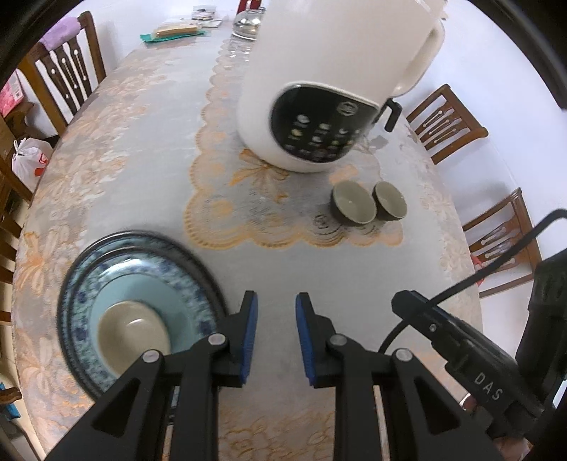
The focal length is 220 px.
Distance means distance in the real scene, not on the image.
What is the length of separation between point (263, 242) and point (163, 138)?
0.196m

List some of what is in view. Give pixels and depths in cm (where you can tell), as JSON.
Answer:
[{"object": "white appliance", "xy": [319, 89], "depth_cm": 14.6}, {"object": "lace mat", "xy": [227, 213]}]

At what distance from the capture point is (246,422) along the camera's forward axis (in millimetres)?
151

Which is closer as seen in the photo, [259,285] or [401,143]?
[259,285]

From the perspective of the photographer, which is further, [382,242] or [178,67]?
[178,67]

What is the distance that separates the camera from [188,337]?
0.526 ft

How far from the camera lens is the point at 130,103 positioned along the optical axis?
0.816ft

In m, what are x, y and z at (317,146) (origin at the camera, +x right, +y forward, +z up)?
(0.044, 0.207, 0.100)

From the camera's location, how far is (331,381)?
64 mm

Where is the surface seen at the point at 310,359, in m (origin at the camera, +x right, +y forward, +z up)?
(0.013, 0.072, -0.044)

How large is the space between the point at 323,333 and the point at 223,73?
0.469 meters

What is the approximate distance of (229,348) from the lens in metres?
0.077

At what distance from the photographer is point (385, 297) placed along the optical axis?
24.1cm

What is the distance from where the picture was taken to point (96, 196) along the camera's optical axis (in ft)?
0.612

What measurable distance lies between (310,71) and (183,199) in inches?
6.99

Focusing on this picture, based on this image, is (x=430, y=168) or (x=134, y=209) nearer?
(x=134, y=209)

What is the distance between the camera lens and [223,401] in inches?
6.10

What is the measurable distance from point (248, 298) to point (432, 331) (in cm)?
11.7
